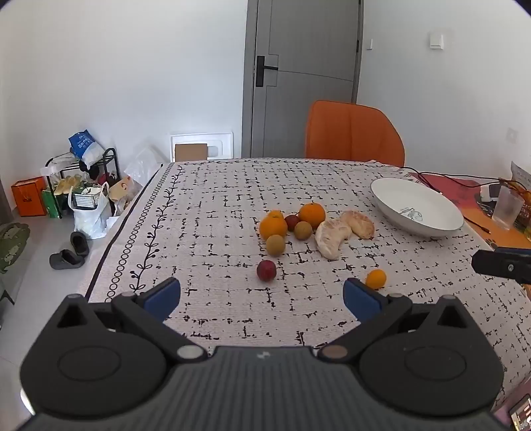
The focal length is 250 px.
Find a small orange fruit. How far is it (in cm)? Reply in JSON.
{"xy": [312, 213], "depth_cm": 36.7}
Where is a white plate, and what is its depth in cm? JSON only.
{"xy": [419, 210], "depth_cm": 44.2}
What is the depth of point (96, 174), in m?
1.572
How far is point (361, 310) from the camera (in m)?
0.102
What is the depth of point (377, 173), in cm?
60.2
